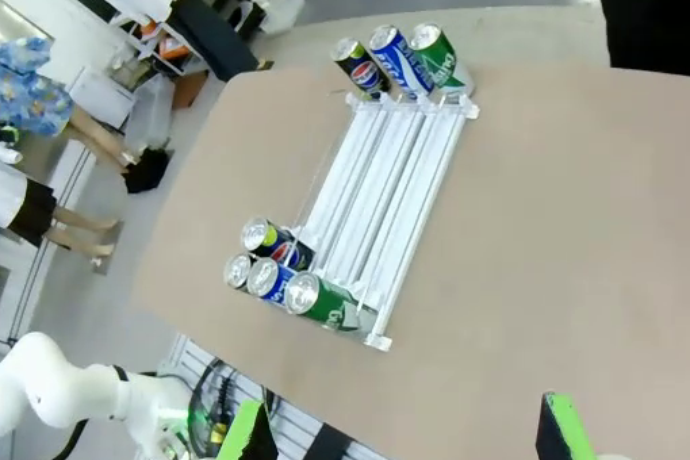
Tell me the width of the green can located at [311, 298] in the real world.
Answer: To fit around the green can located at [311, 298], the fingers should spread 5.0 cm.
